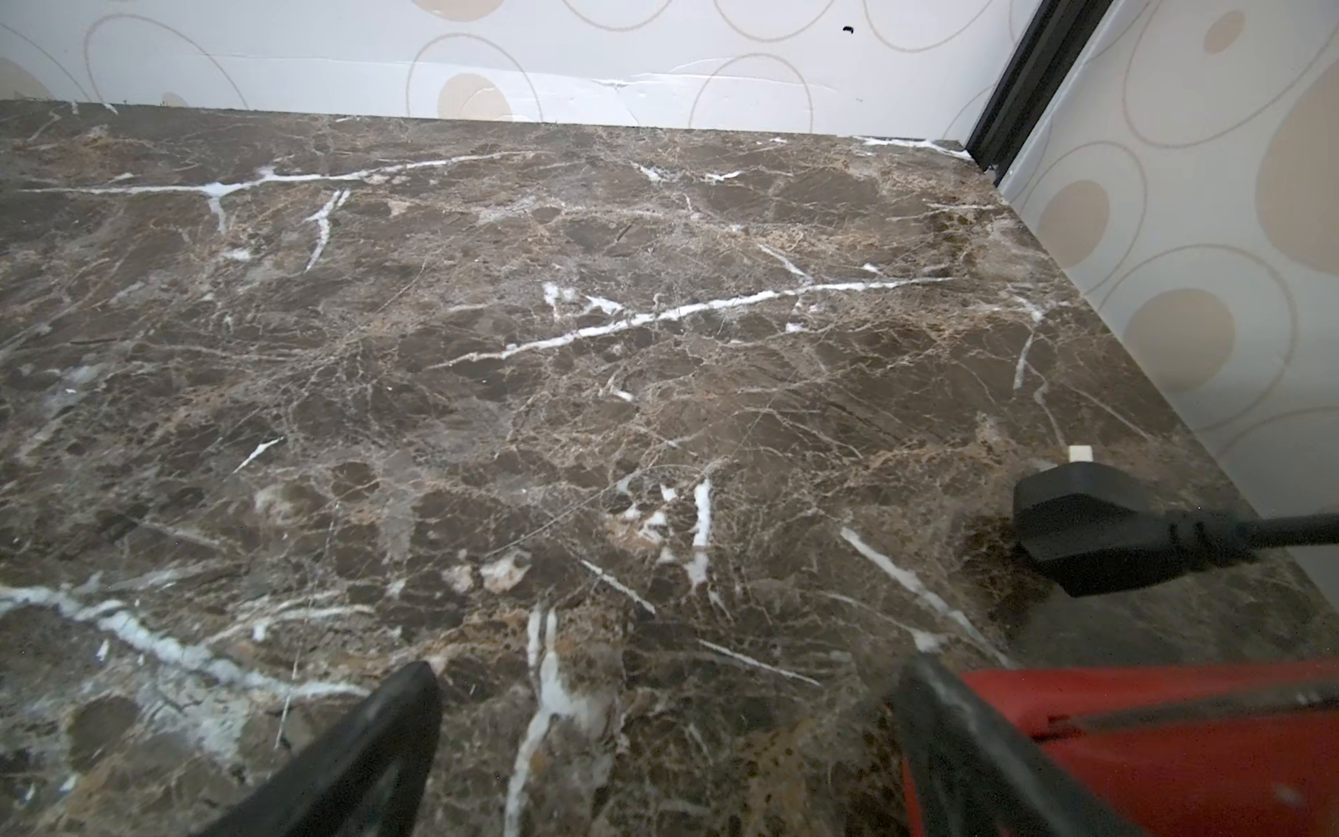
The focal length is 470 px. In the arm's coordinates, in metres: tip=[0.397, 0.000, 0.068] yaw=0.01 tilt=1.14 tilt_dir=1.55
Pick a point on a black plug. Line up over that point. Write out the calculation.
Black plug: at (1080, 522)
Where the gripper would land: (658, 724)
Gap right in the image: about 0.139 m
Gap up in the image: about 0.052 m
Image right, in the arm's axes = (cos(yaw), sin(yaw)) = (cos(0.01), sin(0.01)) = (1.000, 0.010)
Image up, in the arm's axes = (-sin(yaw), cos(yaw)) = (-0.010, 1.000)
Move = gap right * image right + gap up * image up = 0.139 * (1.000, 0.010) + 0.052 * (-0.010, 1.000) = (0.138, 0.053) m
Target = tip + move = (0.397, 0.000) + (0.138, 0.053) = (0.535, 0.053) m
Distance to move = sqrt(0.138^2 + 0.053^2) = 0.148 m
Lined up to begin with (within 0.02 m)? 0.148 >= 0.02, so no
